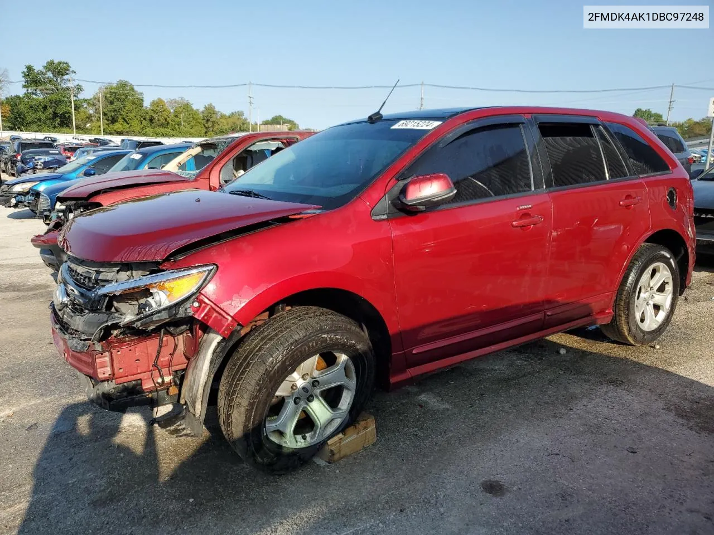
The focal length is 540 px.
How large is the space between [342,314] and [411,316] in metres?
0.40

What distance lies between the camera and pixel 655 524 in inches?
95.3

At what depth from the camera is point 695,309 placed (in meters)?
5.70

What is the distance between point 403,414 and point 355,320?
803 millimetres

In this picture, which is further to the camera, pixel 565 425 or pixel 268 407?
pixel 565 425

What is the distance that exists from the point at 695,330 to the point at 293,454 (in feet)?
13.6

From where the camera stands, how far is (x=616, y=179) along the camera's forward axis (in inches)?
161

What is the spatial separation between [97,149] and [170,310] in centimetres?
1886

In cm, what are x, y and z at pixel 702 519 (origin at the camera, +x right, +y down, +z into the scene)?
(156, 114, 245)

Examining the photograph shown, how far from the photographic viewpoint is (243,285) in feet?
8.16

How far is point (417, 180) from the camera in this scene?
9.56ft

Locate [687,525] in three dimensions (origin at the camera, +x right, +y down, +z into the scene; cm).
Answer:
(147, 115, 241)

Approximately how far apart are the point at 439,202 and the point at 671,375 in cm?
243

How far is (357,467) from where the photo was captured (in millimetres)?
2887

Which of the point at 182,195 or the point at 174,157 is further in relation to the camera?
the point at 174,157

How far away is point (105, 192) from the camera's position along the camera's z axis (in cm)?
589

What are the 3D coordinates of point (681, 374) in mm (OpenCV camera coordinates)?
(2423, 801, 4039)

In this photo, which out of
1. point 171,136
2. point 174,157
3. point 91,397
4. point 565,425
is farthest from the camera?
point 171,136

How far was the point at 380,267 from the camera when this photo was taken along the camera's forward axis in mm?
2902

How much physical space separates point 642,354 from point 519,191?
6.60 feet

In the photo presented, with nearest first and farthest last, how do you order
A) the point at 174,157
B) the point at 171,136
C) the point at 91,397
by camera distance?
the point at 91,397, the point at 174,157, the point at 171,136

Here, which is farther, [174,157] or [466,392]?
[174,157]

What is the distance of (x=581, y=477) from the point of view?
277 centimetres
